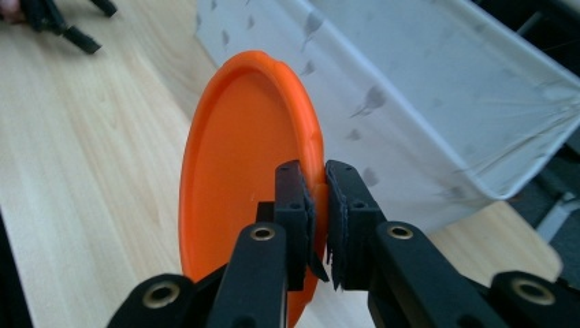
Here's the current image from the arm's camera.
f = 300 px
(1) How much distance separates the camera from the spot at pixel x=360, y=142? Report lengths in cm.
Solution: 27.5 cm.
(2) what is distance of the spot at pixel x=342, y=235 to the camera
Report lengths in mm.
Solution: 78 mm from the camera.
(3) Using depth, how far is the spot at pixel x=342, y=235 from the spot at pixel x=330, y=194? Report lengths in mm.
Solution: Around 17 mm.
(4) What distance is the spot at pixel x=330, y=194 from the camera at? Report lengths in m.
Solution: I'd say 0.093 m.
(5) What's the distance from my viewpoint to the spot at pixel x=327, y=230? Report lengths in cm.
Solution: About 9.3 cm from the camera.
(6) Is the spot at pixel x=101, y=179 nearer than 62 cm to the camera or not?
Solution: yes
